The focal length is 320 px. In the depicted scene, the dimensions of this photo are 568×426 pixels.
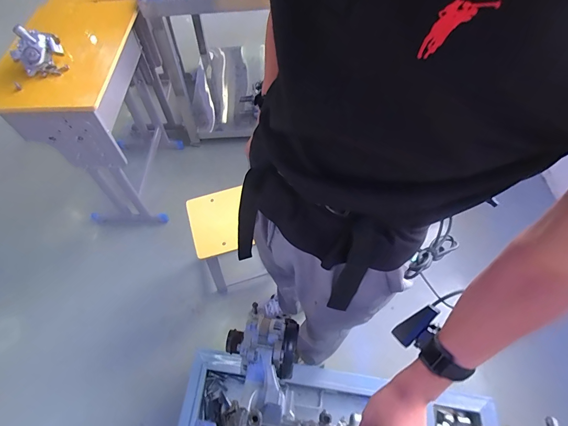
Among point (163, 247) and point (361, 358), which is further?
point (163, 247)

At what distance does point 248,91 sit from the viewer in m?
2.205

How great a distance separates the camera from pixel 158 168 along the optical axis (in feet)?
5.040

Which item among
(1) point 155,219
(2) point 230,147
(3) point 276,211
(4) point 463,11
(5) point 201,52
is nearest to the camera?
(4) point 463,11

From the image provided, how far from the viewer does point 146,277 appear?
1459mm

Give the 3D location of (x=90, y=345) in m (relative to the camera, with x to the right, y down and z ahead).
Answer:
(-0.907, 0.621, 1.428)

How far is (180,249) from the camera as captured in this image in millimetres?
1460

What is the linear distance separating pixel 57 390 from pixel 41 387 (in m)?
0.070

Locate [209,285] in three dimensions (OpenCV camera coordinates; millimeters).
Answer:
(-326, 311, 1355)

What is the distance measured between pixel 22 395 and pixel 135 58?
153.0cm

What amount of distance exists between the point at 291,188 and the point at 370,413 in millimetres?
329

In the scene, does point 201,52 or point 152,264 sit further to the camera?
point 201,52

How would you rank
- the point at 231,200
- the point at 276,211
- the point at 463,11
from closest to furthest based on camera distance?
the point at 463,11 < the point at 276,211 < the point at 231,200

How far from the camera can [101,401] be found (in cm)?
143.1

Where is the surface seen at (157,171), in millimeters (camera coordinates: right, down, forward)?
(-626, -204, 1526)

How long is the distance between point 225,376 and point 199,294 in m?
0.405

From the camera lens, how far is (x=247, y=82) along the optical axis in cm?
220.1

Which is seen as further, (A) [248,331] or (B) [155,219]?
(B) [155,219]

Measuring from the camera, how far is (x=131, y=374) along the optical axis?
1444 millimetres

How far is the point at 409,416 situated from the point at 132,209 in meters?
1.397

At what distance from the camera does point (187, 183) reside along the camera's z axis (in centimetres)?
160.4

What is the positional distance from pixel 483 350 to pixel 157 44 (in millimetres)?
1583

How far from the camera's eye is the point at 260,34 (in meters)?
2.292
